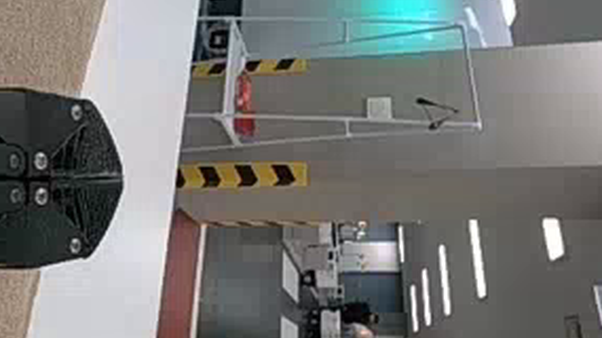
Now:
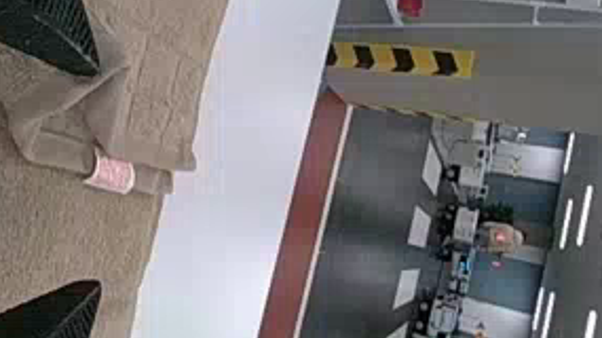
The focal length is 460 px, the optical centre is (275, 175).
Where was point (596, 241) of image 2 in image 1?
[440, 318]
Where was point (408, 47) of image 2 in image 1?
[249, 163]
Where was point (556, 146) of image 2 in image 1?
[391, 240]
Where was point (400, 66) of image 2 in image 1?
[244, 181]
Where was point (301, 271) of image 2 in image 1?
out of view
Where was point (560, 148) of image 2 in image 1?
[394, 241]
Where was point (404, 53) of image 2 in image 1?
[246, 169]
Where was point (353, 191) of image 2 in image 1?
[218, 313]
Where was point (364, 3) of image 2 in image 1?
[204, 128]
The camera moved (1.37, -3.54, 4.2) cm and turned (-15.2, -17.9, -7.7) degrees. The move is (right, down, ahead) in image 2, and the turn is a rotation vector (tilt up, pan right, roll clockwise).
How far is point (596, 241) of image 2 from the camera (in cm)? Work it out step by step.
In image 1: (440, 318)
Lens distortion: small
With the camera's turn undone = (440, 318) rotated by (15.2, 17.9, 7.7) degrees = (597, 237)
Disparity in y = 237 - 241 = -4 px, too small to triangulate
Depth by eye ≈ 772.4 cm
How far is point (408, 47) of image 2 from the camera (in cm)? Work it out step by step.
In image 1: (249, 163)
Lens distortion: small
With the camera's turn undone = (249, 163) rotated by (15.2, 17.9, 7.7) degrees = (409, 40)
Disparity in y = 40 - 47 = -7 px, too small to triangulate
Depth by eye ≈ 208.8 cm
